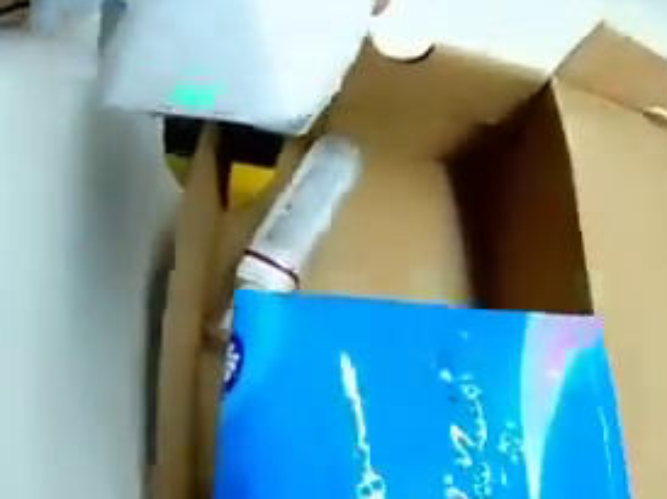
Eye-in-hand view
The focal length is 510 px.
Distance from point <434, 256> to the open shoe box at <663, 310>?

Around 12.7 centimeters.

What is the distance between point <303, 307> and point <548, 188>, measured point to point?

The distance is about 16.7 centimeters.

Say the depth of the open shoe box at <663, 310>.

Its depth is about 19.2 centimeters.

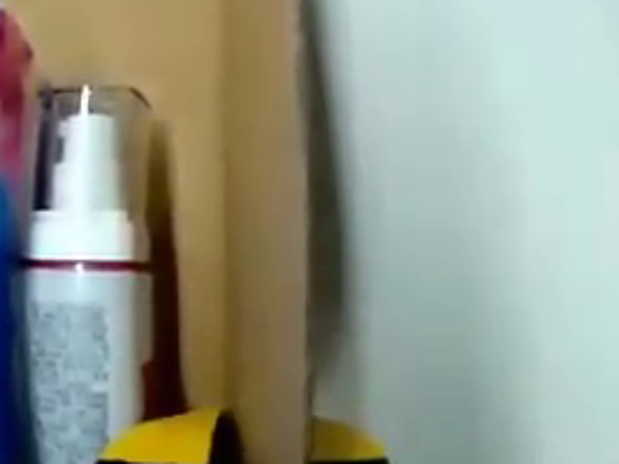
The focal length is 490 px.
Distance from the white table at <499, 170> to the white pump bottle at <86, 309>?

Around 13.1 centimeters.

What is the distance between point <559, 133> and point <492, 133>, measured point to point?

The distance is about 3.3 centimeters.

Say the depth of point <214, 312>.

Its depth is about 12.9 centimeters.

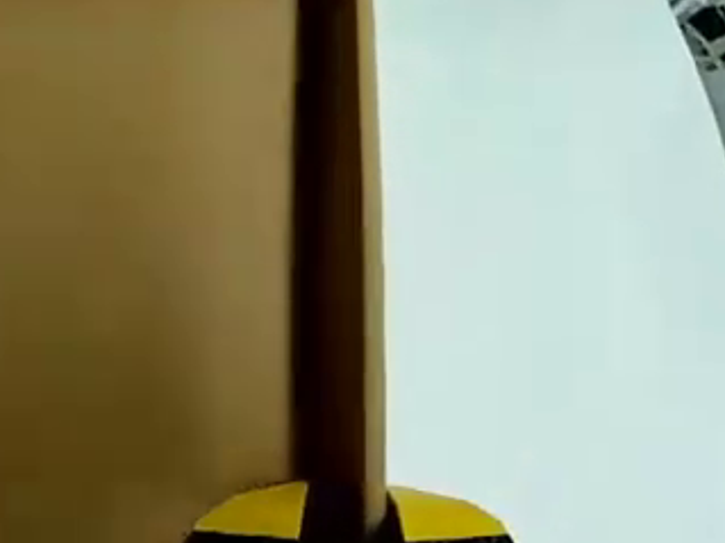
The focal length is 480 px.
Distance from the lid at <103, 287> to point <567, 28>?

Around 45.5 centimeters.

What is the distance between point <712, 319> and point <401, 401>, measured point to point?

The distance is about 38.7 centimeters.

Say the depth of the lid at <103, 287>.

Its depth is about 12.7 centimeters.

